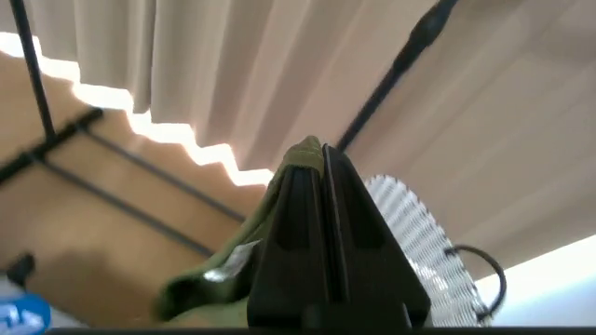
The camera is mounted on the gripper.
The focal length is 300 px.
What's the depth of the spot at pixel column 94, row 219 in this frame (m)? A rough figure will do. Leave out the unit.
0.79
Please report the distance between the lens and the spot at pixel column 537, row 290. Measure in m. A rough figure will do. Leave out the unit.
0.85
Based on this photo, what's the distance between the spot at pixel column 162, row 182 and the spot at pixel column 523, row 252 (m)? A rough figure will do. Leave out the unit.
1.10
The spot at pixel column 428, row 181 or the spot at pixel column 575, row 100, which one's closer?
spot at pixel column 575, row 100
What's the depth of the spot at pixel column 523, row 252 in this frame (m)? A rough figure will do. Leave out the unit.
0.90
